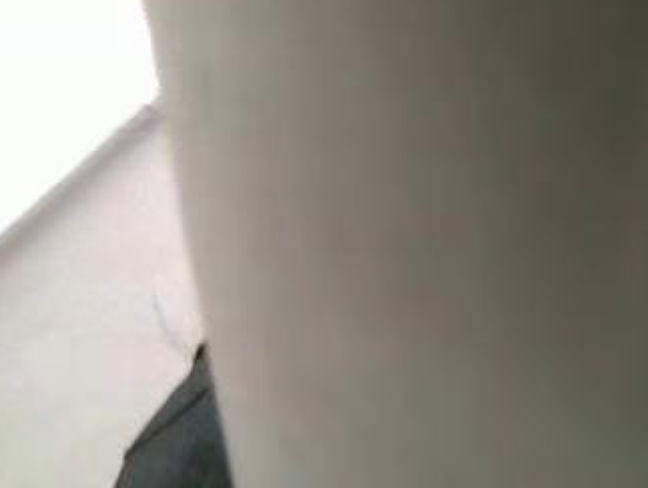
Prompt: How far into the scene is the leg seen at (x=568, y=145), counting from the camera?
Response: approximately 41 millimeters

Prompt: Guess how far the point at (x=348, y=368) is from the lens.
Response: approximately 54 millimeters

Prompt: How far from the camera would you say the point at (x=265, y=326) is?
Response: approximately 58 millimeters

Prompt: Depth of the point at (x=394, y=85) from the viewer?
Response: approximately 43 millimeters

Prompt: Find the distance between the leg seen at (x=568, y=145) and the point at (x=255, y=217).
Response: approximately 22 millimeters

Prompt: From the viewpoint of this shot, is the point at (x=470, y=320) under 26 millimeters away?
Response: nope

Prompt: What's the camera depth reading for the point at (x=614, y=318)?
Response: approximately 45 millimeters

